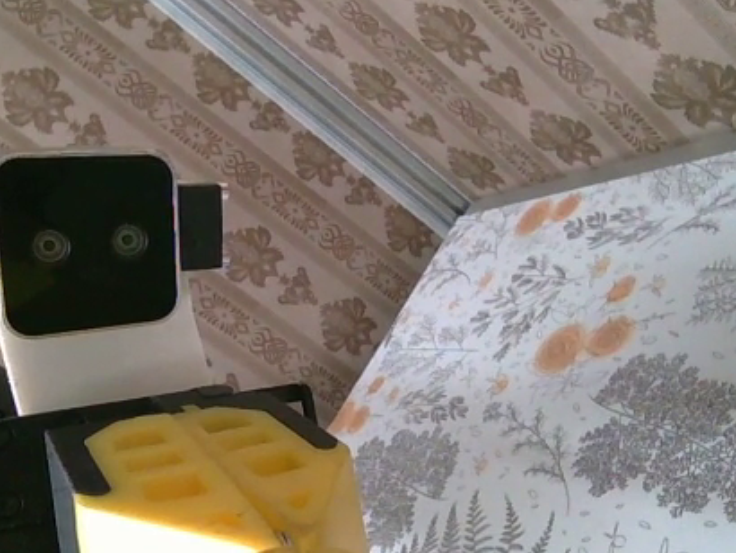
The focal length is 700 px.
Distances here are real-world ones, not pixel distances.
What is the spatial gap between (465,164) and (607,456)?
17.33 inches

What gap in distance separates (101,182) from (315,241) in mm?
641

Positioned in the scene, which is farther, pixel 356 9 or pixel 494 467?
pixel 356 9

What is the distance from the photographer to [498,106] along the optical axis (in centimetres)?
66.0

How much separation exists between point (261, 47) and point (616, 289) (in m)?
0.467

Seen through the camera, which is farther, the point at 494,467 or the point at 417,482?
the point at 417,482

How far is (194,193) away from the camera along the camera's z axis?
0.171 m

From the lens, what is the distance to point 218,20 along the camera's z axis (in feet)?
2.435

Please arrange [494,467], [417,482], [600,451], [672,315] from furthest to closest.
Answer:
[417,482] → [494,467] → [672,315] → [600,451]

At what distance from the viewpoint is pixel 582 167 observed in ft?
2.184

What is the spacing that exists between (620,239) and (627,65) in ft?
0.415

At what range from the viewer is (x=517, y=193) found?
74.1cm

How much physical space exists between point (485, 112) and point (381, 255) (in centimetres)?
22.2

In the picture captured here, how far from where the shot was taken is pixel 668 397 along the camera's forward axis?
0.387m

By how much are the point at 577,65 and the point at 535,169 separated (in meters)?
0.167

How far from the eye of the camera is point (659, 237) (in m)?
0.483

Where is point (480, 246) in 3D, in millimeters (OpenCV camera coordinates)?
(107, -28, 695)

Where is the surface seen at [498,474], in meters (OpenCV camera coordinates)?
(0.083, 0.128, 0.456)

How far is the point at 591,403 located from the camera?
43.1 centimetres

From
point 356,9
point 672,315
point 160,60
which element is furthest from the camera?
point 160,60

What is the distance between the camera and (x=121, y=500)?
106 mm

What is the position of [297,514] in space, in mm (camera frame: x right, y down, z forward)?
(-11, 36, 103)

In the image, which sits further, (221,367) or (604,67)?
(221,367)
